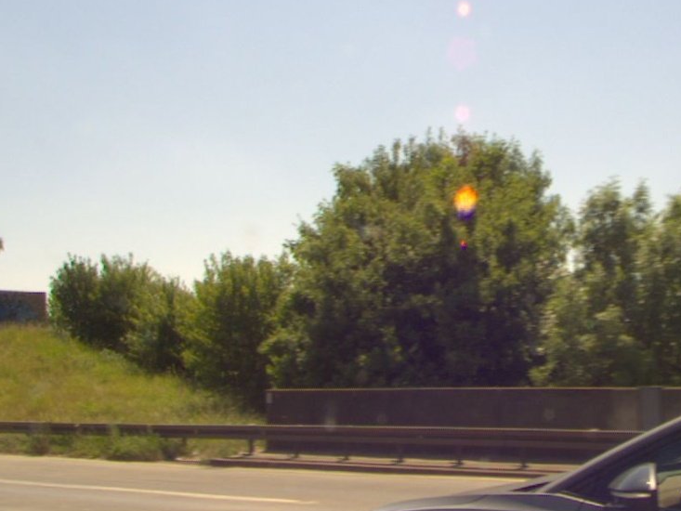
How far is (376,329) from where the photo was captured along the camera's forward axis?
844 inches

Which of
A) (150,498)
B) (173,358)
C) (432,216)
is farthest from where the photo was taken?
(173,358)

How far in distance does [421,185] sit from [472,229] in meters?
1.68

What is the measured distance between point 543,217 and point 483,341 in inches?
302

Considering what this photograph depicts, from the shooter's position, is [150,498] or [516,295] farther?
[516,295]

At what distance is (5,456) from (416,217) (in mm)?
10856

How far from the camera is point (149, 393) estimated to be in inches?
1338

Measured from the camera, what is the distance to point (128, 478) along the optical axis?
53.0 ft

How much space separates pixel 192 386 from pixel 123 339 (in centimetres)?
1166

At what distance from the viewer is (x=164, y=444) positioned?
2070 cm

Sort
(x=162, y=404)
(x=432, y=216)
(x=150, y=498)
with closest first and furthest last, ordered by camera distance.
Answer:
(x=150, y=498) → (x=432, y=216) → (x=162, y=404)

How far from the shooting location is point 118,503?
40.6 ft

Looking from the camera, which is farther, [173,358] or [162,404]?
[173,358]

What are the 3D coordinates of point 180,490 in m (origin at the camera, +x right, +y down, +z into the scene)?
(-2.42, 3.44, 14.04)

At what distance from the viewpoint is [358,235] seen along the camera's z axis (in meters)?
24.7

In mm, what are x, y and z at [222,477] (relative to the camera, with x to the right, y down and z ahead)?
(-2024, 3694, 15853)

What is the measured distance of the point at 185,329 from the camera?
37330 millimetres

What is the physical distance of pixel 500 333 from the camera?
22071 mm

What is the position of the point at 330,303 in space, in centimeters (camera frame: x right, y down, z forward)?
(-23, 118, 2357)

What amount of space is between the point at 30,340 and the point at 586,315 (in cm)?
2960

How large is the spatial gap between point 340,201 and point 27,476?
494 inches

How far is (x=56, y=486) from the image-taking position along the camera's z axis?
14.9 m
